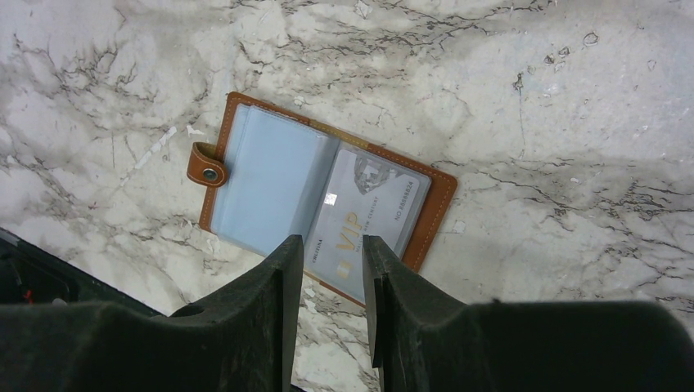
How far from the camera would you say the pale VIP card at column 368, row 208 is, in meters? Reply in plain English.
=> The camera is 0.218 meters from the pale VIP card at column 368, row 208.
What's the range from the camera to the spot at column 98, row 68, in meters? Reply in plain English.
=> 0.307 meters, roughly.
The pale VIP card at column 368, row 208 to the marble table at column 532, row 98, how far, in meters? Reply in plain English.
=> About 0.108 meters, straight-line.
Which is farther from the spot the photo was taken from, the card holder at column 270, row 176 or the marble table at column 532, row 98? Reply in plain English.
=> The card holder lies farther out.
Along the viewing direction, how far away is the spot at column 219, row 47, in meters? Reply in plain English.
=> Roughly 0.254 meters from the viewpoint.
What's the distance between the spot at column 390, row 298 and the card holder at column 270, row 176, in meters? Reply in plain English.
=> About 0.166 meters apart.
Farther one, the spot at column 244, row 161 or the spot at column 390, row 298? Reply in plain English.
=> The spot at column 244, row 161 is the farther one.
